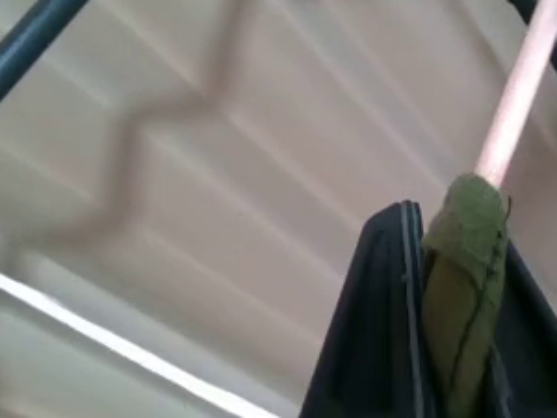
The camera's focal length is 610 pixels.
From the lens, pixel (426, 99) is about 81.9 cm away.
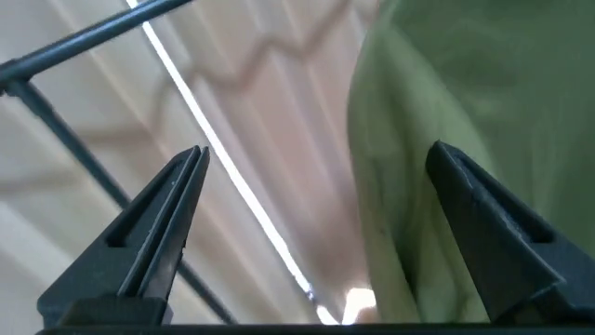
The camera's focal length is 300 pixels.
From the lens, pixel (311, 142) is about 75.3 cm away.
